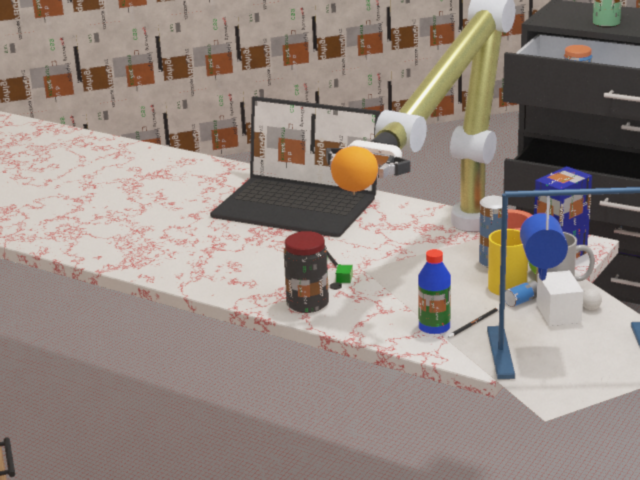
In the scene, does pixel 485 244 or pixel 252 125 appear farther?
pixel 252 125

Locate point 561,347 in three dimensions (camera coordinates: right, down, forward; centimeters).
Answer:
(41.6, 18.5, 223.2)

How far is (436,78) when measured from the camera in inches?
95.08

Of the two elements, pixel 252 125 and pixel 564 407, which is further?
pixel 252 125

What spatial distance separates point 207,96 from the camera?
4816mm

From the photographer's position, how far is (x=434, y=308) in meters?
2.265

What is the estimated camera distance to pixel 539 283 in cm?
233.4

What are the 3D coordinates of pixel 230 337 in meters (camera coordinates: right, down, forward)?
(-0.257, 0.280, 3.711)

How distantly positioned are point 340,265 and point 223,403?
3.393 ft

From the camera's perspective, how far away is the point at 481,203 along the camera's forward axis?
245.9cm

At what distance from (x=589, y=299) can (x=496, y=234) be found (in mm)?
214

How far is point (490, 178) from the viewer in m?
4.644

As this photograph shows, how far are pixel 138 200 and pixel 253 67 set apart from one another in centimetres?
205.1

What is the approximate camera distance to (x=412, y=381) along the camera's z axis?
136.48 inches

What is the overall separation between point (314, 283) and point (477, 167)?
472 millimetres

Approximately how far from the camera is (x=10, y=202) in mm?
2871

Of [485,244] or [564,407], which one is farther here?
[485,244]
